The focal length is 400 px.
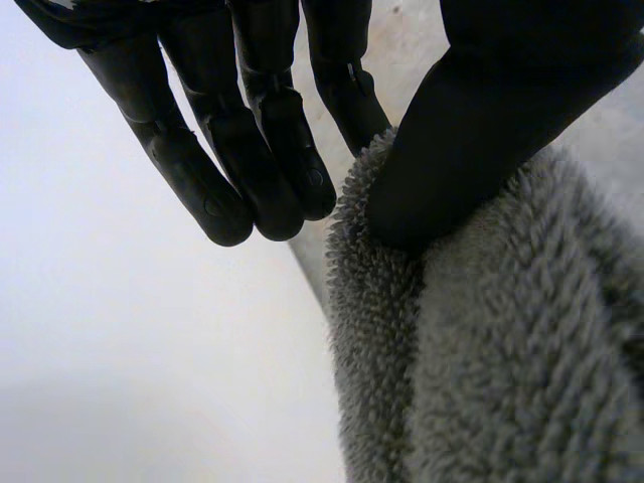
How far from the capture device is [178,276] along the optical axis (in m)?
0.44

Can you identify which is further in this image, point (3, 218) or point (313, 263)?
point (313, 263)

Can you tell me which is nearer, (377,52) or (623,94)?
(623,94)

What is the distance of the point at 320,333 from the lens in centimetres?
49.4

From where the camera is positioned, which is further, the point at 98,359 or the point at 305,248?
the point at 305,248

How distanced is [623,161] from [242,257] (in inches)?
17.28

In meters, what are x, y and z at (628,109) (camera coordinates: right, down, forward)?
(0.324, -0.144, 0.416)

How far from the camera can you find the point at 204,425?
386mm

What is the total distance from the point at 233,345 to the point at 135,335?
101mm

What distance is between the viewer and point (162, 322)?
0.41 m

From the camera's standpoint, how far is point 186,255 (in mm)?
457

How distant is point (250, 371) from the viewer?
0.43 metres

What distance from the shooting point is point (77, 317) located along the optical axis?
0.38 metres

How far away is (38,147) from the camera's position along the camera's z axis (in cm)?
43.0

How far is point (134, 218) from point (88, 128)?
12.9cm

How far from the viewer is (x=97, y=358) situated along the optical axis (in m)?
0.37

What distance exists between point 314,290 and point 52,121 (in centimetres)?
36.9

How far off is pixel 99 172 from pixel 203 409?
28.8 cm

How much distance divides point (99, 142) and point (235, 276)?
0.743 feet

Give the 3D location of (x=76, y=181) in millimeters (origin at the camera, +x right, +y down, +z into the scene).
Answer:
(-272, -70, 433)

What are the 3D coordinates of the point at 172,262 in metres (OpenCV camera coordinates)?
(-0.170, 0.020, 0.446)
